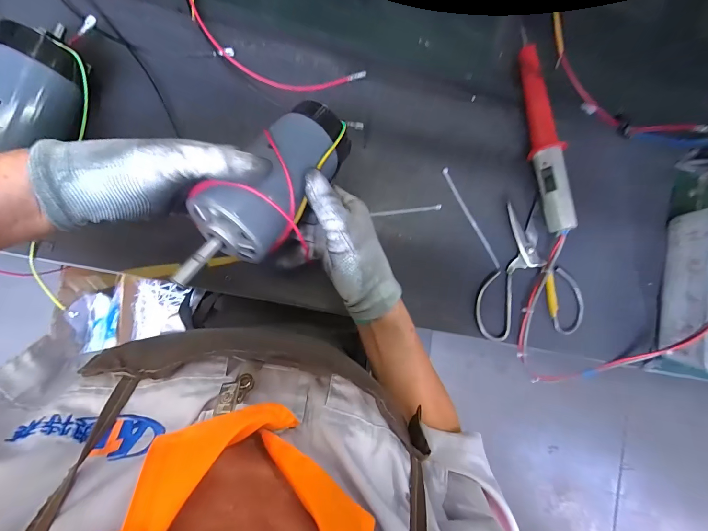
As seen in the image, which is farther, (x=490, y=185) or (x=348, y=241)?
(x=490, y=185)

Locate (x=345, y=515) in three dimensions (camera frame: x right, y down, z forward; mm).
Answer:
(-4, 123, 154)

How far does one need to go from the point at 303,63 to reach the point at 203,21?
12.2 cm

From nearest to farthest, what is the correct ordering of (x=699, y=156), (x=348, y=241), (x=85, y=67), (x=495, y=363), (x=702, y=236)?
1. (x=348, y=241)
2. (x=85, y=67)
3. (x=702, y=236)
4. (x=699, y=156)
5. (x=495, y=363)

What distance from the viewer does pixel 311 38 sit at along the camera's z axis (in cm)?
40.5

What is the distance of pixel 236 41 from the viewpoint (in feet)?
1.251

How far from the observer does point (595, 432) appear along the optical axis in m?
1.119

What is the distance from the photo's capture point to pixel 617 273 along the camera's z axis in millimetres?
454

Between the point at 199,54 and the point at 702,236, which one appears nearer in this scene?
the point at 199,54

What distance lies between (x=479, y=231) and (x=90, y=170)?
1.317ft

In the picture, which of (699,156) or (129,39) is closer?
(129,39)

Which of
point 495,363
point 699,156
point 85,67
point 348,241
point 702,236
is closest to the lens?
point 348,241

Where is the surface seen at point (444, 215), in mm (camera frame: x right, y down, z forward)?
(118, -65, 411)

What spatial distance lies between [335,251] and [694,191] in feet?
1.907

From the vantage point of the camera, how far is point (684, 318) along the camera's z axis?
1.369 feet

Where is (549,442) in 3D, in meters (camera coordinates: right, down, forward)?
(0.735, 0.665, 1.180)

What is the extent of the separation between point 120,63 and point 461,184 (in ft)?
1.428

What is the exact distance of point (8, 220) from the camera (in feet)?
0.679

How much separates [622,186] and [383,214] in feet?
1.173

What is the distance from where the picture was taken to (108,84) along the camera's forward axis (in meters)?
0.366

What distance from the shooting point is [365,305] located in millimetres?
284

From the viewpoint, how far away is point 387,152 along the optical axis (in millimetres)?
413

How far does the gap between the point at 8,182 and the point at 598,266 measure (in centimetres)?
65.1
